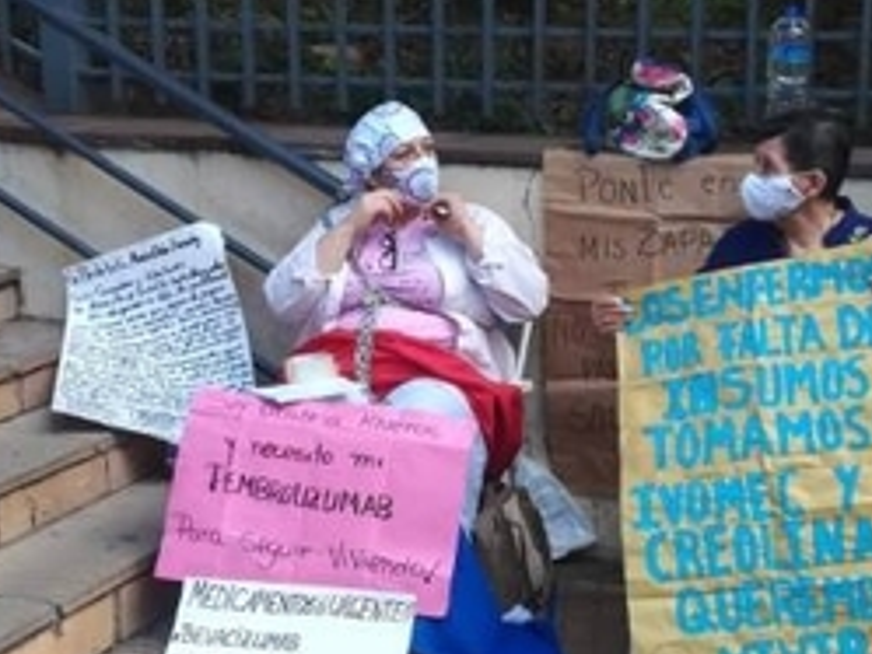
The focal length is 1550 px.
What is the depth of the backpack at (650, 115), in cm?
415.2
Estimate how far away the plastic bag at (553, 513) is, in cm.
439.8
